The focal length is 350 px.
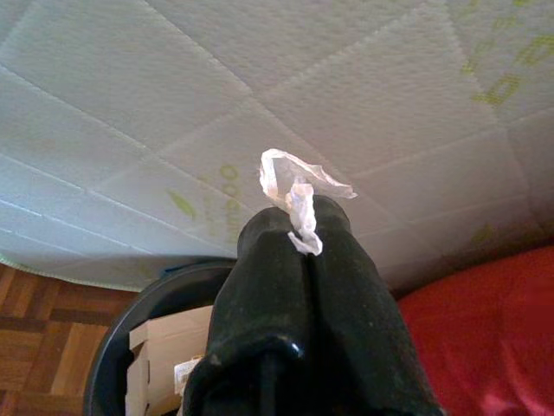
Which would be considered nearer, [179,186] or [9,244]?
[179,186]

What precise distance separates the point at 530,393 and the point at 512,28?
25.5 centimetres

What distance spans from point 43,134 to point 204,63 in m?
0.14

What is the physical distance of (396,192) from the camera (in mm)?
285

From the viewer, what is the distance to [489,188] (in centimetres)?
27.2

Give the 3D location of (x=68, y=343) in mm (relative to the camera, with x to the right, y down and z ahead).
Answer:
(-420, 274, 704)

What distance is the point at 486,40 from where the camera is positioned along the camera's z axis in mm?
160

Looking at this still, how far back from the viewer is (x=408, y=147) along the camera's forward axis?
230 mm

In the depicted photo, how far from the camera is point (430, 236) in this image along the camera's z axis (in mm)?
363

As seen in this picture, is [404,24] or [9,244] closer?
[404,24]

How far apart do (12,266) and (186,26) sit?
0.73m

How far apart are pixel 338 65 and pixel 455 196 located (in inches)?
6.77

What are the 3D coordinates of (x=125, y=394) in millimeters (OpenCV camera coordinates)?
(-211, 261, 488)

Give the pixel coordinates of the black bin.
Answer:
(155, 303)

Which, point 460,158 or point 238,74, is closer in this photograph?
point 238,74

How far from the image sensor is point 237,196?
31.0 cm

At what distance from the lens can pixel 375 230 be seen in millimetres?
358

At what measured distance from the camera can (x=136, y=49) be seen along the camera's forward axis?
17.4 centimetres
